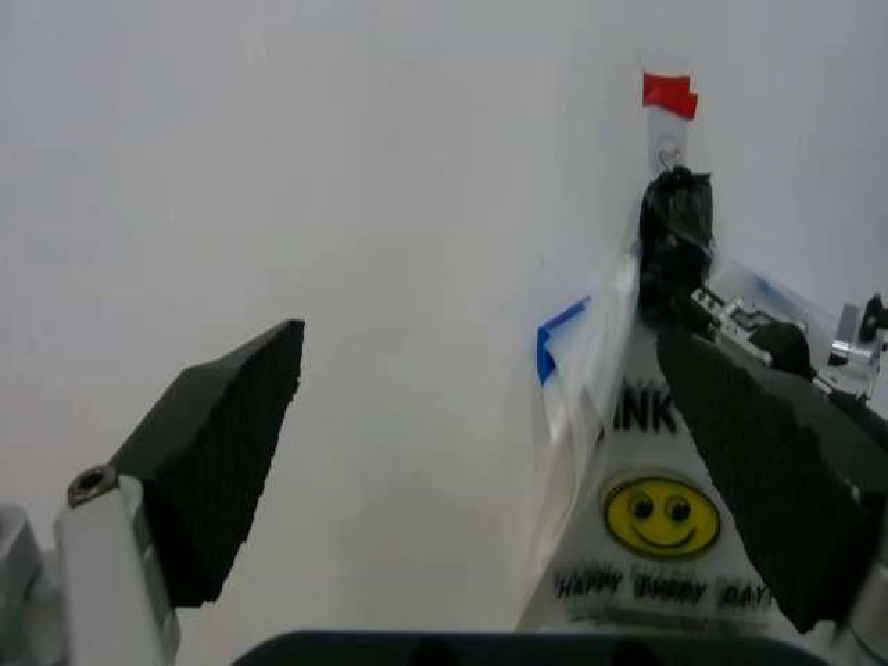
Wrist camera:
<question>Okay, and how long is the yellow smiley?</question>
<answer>~10.9 cm</answer>
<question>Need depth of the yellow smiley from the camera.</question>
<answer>~45.9 cm</answer>
